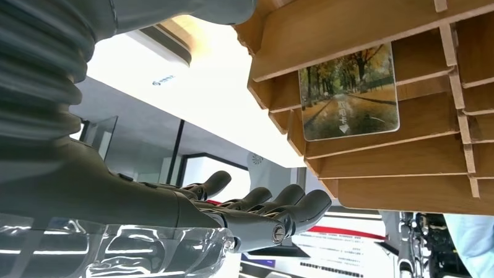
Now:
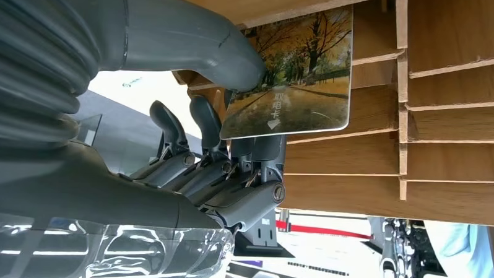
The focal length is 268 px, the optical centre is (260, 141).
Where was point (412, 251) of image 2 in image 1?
[429, 253]
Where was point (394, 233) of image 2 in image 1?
[410, 233]
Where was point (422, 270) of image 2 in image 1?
[441, 272]
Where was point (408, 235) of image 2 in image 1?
[425, 236]
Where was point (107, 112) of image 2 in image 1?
[123, 114]
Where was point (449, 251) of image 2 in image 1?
[473, 251]
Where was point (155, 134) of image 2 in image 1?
[170, 135]
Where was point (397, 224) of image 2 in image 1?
[414, 224]
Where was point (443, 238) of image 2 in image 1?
[467, 238]
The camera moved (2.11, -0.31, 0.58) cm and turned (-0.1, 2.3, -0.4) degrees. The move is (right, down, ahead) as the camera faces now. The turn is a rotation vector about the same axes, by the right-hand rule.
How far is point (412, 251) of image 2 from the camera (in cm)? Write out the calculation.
Same point in image 1: (429, 253)
Lens distortion: small
With the camera's turn undone = (429, 253) rotated by (0.1, -2.3, 0.4) degrees = (413, 251)
Shift in x = 413 − 412 = 1 px, too small to triangulate
Depth ≈ 175.3 cm
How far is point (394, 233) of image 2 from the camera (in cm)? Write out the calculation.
Same point in image 1: (410, 233)
Lens distortion: small
With the camera's turn undone = (410, 233) rotated by (0.1, -2.3, 0.4) degrees = (395, 232)
Shift in x = 395 − 394 = 1 px, too small to triangulate
Depth ≈ 189.0 cm
